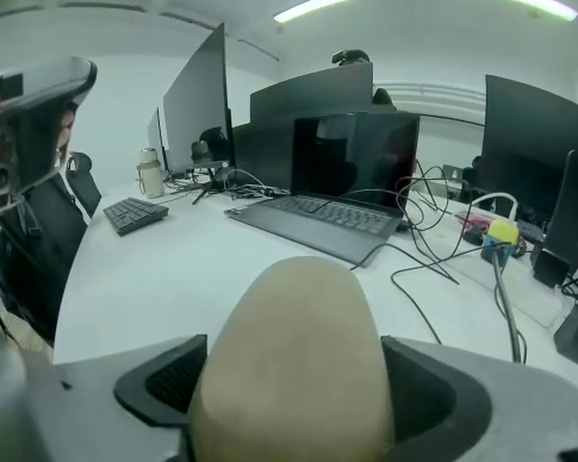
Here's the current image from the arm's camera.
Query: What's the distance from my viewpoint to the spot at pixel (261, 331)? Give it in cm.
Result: 7.3 cm, roughly.
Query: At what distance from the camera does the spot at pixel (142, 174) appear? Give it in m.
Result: The camera is 0.627 m from the spot at pixel (142, 174).
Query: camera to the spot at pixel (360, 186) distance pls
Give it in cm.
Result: 38.9 cm.
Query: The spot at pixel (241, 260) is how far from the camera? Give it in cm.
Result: I'd estimate 23.6 cm.
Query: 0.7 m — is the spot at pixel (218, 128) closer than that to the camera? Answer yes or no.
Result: yes
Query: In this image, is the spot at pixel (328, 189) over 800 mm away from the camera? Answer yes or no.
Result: no
